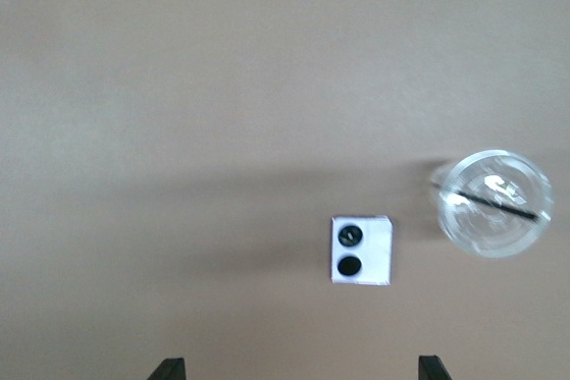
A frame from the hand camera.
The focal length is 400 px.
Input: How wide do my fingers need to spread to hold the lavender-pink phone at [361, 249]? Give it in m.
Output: 0.078m
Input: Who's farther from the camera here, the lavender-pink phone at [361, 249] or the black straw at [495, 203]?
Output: the lavender-pink phone
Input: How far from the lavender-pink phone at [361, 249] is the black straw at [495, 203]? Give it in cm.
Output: 19.3cm
